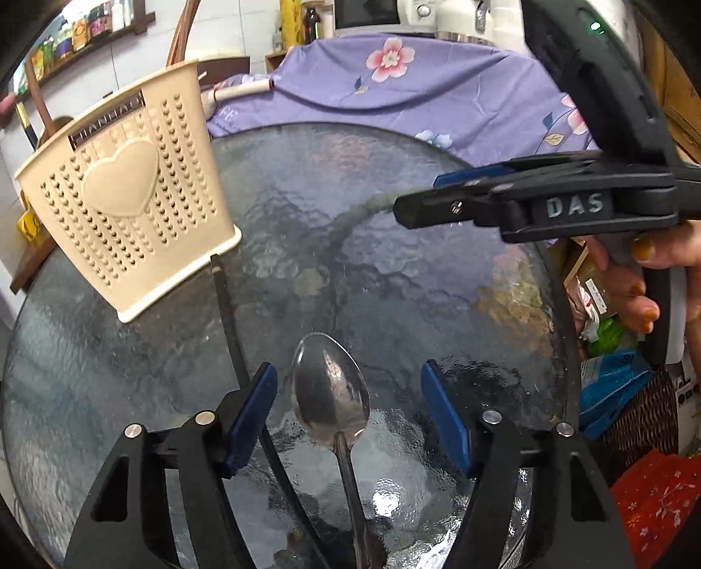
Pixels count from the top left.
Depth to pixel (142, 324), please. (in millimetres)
165 mm
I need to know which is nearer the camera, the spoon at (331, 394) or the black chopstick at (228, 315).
The spoon
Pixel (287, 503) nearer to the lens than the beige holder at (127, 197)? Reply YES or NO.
YES
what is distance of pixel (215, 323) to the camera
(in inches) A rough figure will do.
6 in
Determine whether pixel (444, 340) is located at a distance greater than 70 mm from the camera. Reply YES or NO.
YES
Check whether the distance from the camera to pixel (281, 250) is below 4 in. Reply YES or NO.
NO
